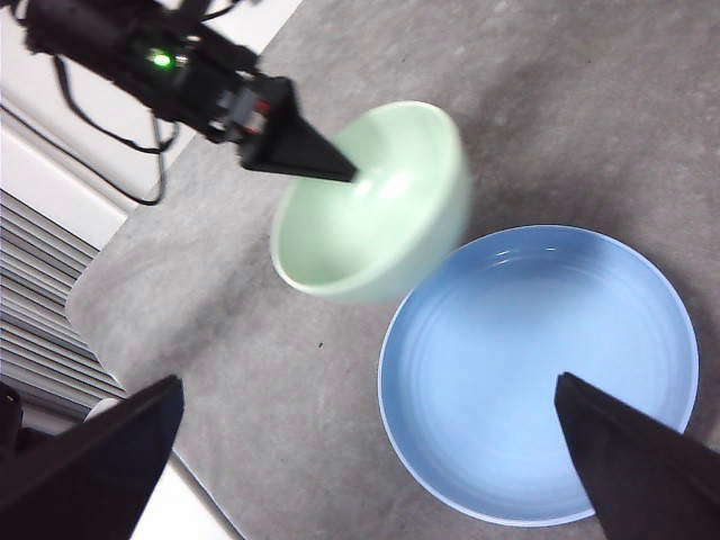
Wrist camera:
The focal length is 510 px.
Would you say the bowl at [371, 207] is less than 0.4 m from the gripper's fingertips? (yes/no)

yes

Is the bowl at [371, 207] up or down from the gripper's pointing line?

down

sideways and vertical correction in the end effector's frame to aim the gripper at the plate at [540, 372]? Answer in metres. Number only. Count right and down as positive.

(0.111, 0.111)

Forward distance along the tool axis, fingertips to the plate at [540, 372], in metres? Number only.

0.180

